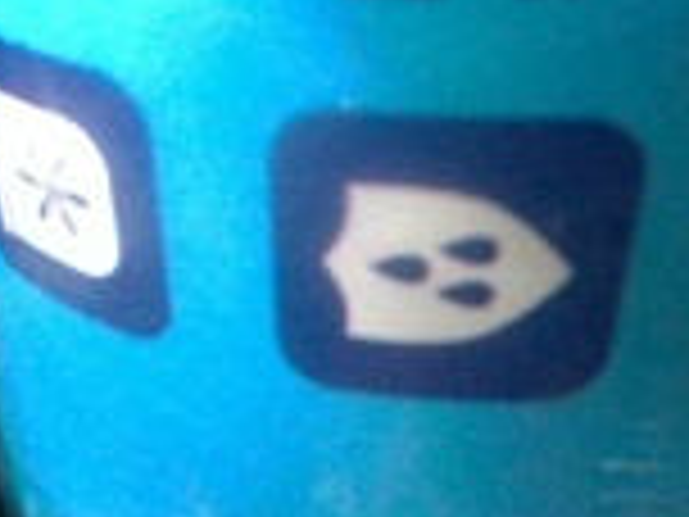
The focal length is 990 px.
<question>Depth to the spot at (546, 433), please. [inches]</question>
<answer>2.0 inches</answer>
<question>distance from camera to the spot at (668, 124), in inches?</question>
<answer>1.6 inches</answer>
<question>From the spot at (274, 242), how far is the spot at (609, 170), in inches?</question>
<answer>0.6 inches</answer>
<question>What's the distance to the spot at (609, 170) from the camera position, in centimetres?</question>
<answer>4.3 centimetres</answer>
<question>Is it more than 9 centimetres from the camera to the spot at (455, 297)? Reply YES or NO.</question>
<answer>NO</answer>
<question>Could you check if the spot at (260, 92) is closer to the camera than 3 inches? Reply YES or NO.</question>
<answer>YES</answer>
